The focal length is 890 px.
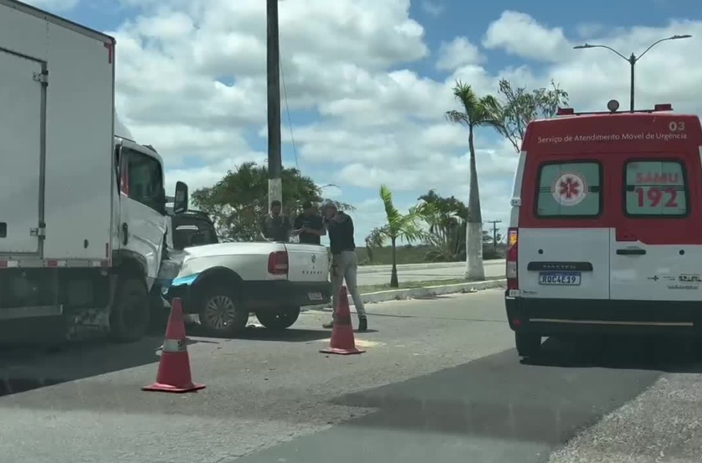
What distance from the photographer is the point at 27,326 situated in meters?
9.45

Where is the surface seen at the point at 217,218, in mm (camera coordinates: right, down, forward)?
(-4184, -421, 28069)

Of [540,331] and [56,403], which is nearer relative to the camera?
[56,403]

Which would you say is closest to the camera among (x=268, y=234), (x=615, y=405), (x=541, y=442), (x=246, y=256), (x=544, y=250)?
(x=541, y=442)

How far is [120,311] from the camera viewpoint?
36.1ft

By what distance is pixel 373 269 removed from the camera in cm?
4018

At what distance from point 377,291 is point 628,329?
1071 centimetres

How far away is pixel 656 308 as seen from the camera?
9.09m

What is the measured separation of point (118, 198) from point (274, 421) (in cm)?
516

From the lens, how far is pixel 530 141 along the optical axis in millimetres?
9592

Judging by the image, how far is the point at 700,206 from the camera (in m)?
9.06

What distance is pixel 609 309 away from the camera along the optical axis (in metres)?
9.25

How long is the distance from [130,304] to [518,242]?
4.92 m

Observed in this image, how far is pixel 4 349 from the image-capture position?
35.2 ft

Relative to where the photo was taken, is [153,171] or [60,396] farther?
[153,171]

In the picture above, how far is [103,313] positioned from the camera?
1054 cm

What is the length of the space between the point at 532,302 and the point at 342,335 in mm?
2268

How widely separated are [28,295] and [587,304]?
5834 millimetres

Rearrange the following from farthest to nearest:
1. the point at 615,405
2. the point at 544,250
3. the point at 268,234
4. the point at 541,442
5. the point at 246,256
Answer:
the point at 268,234 > the point at 246,256 > the point at 544,250 > the point at 615,405 > the point at 541,442

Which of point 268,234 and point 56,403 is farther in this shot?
point 268,234

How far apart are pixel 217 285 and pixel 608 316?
528 cm

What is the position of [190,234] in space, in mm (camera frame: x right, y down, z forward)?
(-2412, 50, 13402)

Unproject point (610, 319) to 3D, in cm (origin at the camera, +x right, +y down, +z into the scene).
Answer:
(269, 91, 925)
